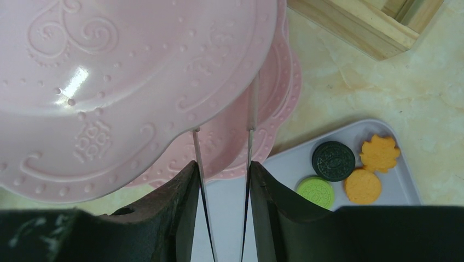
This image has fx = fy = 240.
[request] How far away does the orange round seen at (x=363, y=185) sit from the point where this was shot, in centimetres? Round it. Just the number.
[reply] 27
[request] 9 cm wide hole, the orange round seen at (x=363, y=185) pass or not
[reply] Yes.
